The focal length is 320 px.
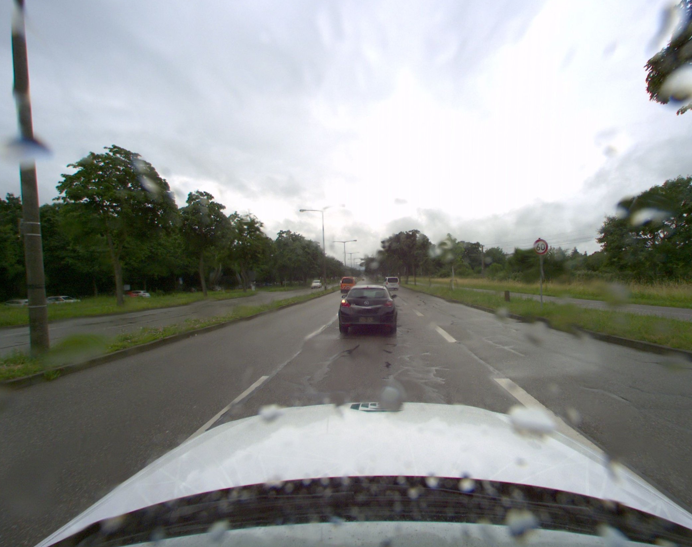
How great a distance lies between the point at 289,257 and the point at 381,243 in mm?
24123

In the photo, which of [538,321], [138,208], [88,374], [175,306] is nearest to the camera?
[88,374]

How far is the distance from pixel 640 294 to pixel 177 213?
32.0 m

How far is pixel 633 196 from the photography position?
3249 centimetres

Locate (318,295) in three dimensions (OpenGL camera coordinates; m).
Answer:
(-2.48, -2.01, -30.26)

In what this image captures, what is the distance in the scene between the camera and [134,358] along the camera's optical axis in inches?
272

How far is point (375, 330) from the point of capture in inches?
328

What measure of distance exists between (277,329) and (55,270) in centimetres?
4865

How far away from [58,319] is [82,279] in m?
34.1

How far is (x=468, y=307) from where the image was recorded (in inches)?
668

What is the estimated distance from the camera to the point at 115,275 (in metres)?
25.1

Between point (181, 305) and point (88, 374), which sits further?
point (181, 305)

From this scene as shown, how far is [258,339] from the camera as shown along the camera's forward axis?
876 cm

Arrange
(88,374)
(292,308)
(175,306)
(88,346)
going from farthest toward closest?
(175,306) → (292,308) → (88,346) → (88,374)

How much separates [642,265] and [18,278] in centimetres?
7155

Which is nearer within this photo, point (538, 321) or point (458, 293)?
point (538, 321)

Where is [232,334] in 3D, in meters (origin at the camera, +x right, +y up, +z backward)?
(-3.28, -1.77, -9.72)

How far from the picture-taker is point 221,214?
122 feet

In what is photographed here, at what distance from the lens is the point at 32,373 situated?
5376 mm

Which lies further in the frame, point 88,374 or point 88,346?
point 88,346

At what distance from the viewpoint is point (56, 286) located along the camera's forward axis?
48.9 meters

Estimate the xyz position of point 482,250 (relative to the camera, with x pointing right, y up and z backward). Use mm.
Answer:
(33310, 5441, -75659)

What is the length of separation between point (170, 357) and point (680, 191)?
44.2 metres
